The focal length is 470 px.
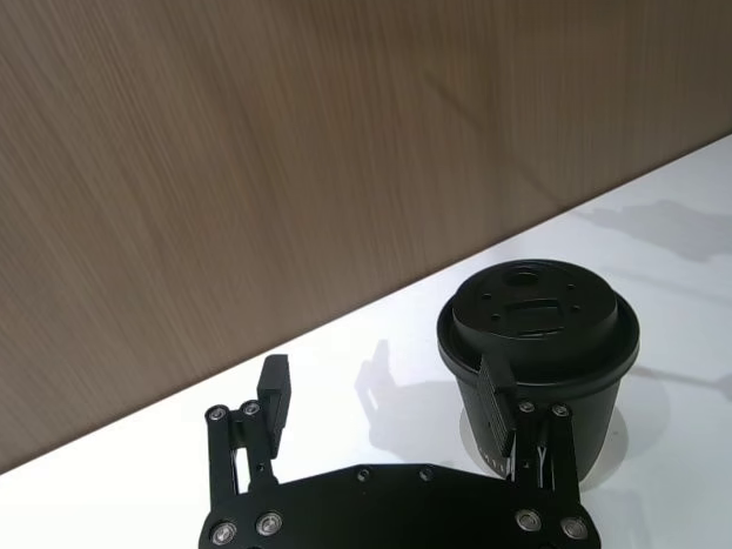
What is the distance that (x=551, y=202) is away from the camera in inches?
18.86

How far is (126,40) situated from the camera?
0.273 meters

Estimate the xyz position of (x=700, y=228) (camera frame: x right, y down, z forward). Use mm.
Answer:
(310, -42, 423)

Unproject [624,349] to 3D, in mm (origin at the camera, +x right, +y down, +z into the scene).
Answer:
(110, 32, 194)

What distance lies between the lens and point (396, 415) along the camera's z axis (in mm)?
316

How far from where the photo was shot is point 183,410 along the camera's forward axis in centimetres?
36.7

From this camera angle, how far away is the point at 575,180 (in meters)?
0.483

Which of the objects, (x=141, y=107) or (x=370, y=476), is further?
(x=141, y=107)

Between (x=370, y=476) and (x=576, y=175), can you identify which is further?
(x=576, y=175)

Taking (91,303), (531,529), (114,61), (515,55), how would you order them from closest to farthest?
(531,529) < (114,61) < (91,303) < (515,55)

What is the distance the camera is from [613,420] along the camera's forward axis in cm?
27.5

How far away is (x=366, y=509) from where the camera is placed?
0.321ft

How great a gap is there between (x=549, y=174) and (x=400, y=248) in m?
0.177

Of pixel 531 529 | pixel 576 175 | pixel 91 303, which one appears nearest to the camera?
pixel 531 529

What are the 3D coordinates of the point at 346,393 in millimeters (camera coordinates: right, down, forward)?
(-15, 88, 344)

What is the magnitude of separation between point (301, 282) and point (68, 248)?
0.547 ft

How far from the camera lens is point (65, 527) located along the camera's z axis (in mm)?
297

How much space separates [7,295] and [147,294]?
82 mm

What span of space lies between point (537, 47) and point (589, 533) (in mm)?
409

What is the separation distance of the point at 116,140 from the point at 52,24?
0.067m

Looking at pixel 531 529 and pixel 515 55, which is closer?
pixel 531 529

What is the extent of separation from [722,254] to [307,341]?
36.0cm

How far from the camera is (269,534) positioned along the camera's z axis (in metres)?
0.094
